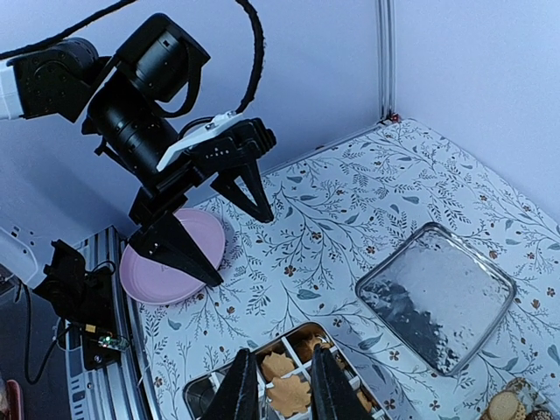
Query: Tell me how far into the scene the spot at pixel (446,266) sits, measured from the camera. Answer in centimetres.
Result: Looks like 38.5 centimetres.
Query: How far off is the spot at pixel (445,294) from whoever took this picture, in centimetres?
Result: Estimated at 35.4 centimetres.
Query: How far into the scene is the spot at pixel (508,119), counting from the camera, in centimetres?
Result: The depth is 42.3 centimetres.
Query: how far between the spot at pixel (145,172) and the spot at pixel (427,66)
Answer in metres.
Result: Straight line: 0.604 metres.
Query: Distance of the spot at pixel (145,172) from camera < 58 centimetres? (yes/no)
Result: Yes.
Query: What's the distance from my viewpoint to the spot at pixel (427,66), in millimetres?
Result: Maybe 549 millimetres.
